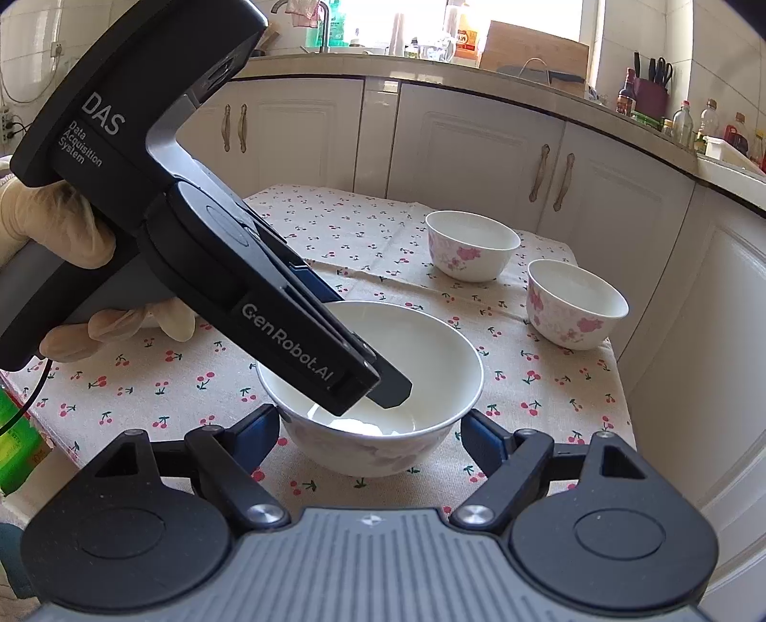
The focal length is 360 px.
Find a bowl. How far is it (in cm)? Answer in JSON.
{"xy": [472, 247], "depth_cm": 33.7}
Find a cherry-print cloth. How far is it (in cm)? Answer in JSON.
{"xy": [365, 245], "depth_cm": 44.5}
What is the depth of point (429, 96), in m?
0.674
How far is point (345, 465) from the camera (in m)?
0.127
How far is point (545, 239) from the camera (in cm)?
54.4
